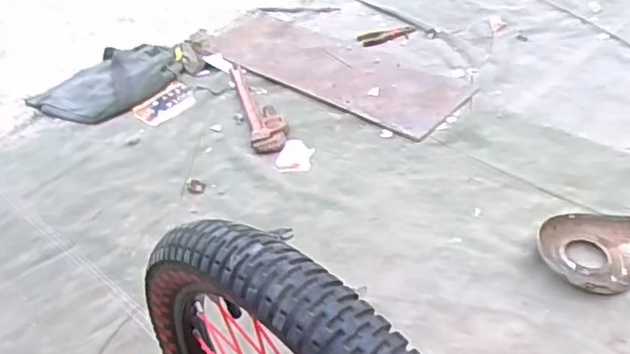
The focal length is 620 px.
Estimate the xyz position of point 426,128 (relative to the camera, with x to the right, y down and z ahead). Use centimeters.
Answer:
(23.1, -10.1, 128.1)

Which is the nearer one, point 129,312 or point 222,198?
point 129,312

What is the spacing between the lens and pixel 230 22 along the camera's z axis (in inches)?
65.07

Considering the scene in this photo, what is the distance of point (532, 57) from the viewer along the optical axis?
1.478 m

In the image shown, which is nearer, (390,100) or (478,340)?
(478,340)

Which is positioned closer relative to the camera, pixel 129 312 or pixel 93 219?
pixel 129 312

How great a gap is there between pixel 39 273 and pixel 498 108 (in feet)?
3.110

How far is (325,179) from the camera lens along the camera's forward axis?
1177mm

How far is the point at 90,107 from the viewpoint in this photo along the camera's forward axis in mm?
1365

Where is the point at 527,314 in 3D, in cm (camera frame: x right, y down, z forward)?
(32.1, 20.9, 93.5)

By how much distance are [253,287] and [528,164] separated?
3.032ft

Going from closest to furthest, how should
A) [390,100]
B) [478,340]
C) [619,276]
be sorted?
[478,340]
[619,276]
[390,100]

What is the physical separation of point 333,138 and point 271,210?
23.9 cm

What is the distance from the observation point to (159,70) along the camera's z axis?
4.552 ft

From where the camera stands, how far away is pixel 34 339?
0.900 meters

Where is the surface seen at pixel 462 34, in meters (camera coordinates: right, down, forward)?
(0.370, -0.358, 1.555)

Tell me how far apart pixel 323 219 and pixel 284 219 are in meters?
0.070

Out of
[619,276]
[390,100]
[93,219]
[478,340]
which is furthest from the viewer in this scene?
[390,100]

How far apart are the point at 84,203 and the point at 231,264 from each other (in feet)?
2.581

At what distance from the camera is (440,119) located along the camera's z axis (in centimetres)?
130.0

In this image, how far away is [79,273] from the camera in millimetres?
1077

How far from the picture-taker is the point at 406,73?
4.672 feet

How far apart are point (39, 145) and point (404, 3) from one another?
101.9 cm
